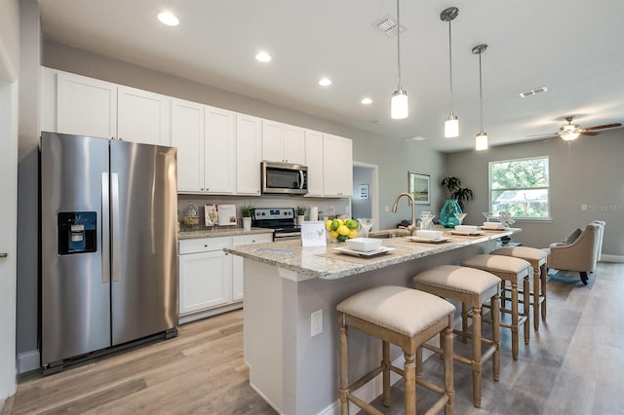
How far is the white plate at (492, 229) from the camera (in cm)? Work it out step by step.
Edge pixels: (479, 227), (507, 229)
True span ≈ 29.6 cm
Span in pixels = √((507 - 479)² + (229 - 227)²) = 28 px
Focal length ≈ 280 px
Depth = focal length · true span / span in pixels = 280 · 29.6 / 28 = 296.0 cm
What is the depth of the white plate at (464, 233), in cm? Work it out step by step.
Edge pixels: (449, 233), (481, 233)
True span ≈ 28.6 cm
Span in pixels = 481 - 449 = 32 px
Depth = focal length · true span / span in pixels = 280 · 28.6 / 32 = 250.2 cm
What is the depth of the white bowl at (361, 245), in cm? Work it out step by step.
Edge pixels: (345, 245), (381, 245)
True span ≈ 18.7 cm
Span in pixels = 381 - 345 = 36 px
Depth = focal length · true span / span in pixels = 280 · 18.7 / 36 = 145.4 cm
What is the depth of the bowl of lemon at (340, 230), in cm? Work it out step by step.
Edge pixels: (325, 226), (359, 226)
True span ≈ 23.3 cm
Span in pixels = 359 - 325 = 34 px
Depth = focal length · true span / span in pixels = 280 · 23.3 / 34 = 191.9 cm
